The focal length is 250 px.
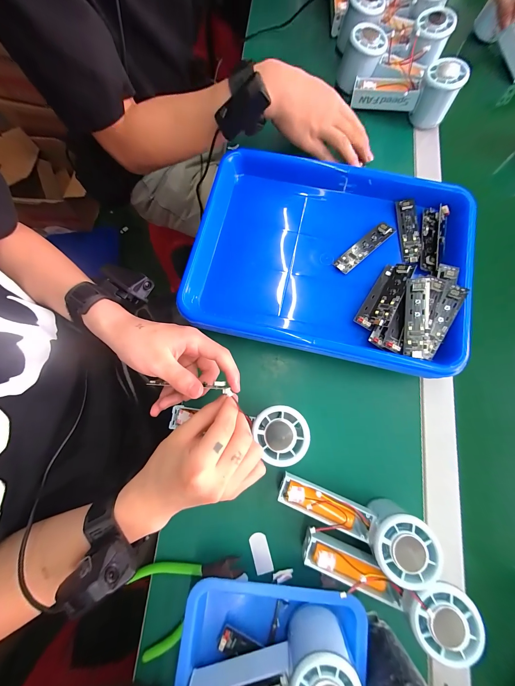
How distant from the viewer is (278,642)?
24.9 centimetres

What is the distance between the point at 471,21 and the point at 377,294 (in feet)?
2.05

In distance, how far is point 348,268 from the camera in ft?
1.06

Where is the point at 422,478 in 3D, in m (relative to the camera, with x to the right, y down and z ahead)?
(0.187, 0.153, 0.285)

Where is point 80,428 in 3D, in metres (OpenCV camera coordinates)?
(-0.228, 0.110, 0.325)

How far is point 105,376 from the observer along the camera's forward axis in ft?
1.13

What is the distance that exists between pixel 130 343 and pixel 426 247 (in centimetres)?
37.5

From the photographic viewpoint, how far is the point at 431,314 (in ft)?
0.95

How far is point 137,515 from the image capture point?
22.8 centimetres

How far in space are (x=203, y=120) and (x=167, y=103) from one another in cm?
5.3

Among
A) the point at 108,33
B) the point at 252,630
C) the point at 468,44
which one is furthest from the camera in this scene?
the point at 468,44

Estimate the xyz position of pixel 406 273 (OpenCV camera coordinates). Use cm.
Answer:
(18.2, -8.5, 30.6)

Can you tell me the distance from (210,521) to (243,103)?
1.673 ft

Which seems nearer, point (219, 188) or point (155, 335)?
point (155, 335)

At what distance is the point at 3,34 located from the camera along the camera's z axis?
0.949 feet

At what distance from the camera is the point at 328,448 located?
310mm

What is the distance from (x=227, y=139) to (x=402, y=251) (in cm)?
28.4

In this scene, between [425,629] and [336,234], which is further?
[336,234]

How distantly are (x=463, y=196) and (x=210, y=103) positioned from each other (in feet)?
1.17

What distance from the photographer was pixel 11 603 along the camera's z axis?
0.23 metres

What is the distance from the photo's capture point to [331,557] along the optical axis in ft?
0.83

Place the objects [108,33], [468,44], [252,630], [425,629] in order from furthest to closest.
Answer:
1. [468,44]
2. [108,33]
3. [252,630]
4. [425,629]
